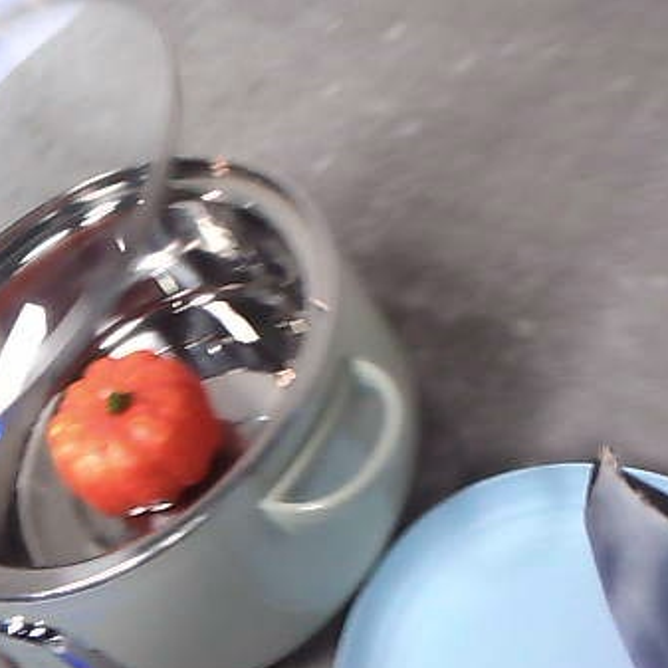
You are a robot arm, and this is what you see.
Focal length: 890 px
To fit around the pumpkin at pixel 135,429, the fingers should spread 7.8 centimetres.
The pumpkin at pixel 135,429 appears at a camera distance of 40.0 centimetres.
